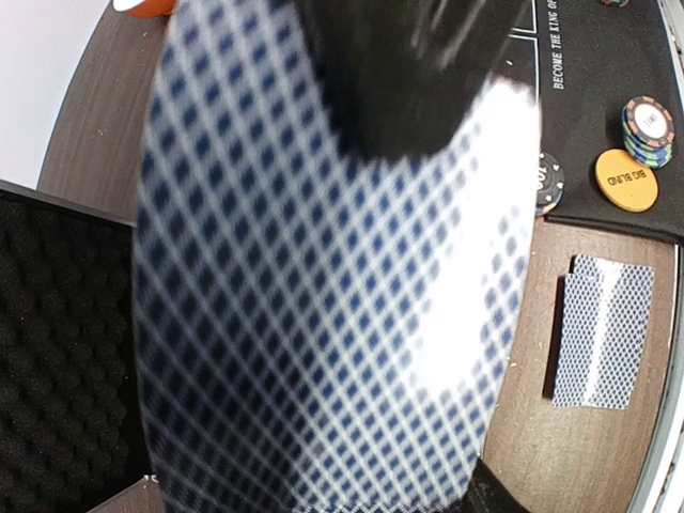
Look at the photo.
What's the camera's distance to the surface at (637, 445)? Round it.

approximately 18 centimeters

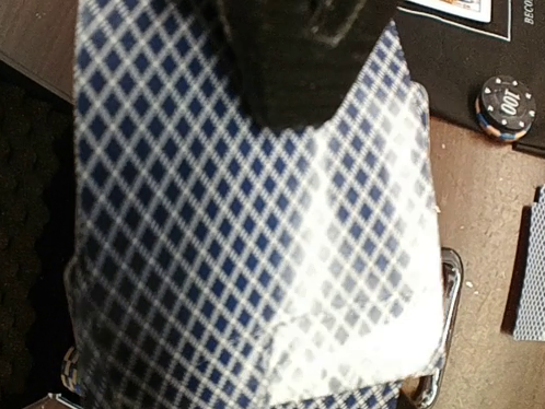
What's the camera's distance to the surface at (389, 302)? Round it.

approximately 6 centimeters

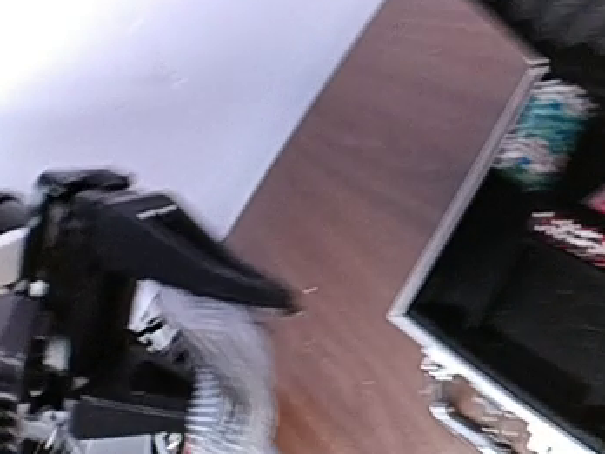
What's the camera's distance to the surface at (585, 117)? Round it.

approximately 35 centimeters

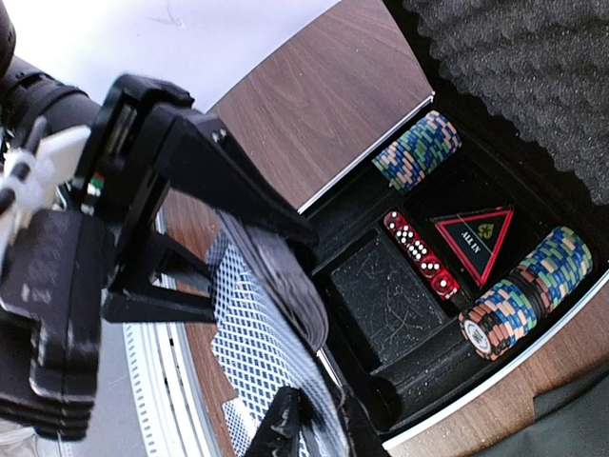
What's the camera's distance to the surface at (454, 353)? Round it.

approximately 20 centimeters

